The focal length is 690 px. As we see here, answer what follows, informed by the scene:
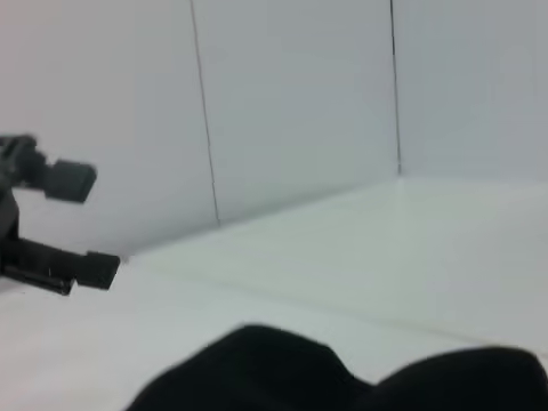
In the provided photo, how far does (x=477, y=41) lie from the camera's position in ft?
3.521

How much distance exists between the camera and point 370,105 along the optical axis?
118.7cm

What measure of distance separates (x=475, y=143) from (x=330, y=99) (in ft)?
0.812

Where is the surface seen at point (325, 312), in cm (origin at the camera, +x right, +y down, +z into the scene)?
(4.7, 9.6, 62.0)

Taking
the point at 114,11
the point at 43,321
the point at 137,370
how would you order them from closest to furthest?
the point at 137,370 → the point at 43,321 → the point at 114,11

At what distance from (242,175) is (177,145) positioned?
0.396 feet

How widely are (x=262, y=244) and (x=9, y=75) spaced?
0.369m

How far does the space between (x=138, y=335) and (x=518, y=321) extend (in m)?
0.323

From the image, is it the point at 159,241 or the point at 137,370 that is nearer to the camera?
the point at 137,370

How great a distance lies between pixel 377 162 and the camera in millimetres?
1214

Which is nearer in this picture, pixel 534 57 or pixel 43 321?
pixel 43 321

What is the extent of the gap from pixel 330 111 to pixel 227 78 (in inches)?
8.26

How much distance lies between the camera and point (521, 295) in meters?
0.608

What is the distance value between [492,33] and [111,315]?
715 mm

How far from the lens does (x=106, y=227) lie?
90.4 centimetres

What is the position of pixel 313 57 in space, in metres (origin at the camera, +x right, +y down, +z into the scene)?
(0.062, -0.235, 1.095)

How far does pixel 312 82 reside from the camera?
3.607ft

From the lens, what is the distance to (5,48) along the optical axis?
802 millimetres

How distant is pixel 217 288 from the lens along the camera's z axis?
73.8 centimetres

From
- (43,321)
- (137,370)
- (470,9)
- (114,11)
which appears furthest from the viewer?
(470,9)

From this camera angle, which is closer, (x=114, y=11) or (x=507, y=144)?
(x=114, y=11)

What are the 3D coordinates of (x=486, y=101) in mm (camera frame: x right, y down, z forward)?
(336, -165, 1090)

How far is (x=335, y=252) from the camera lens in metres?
0.835
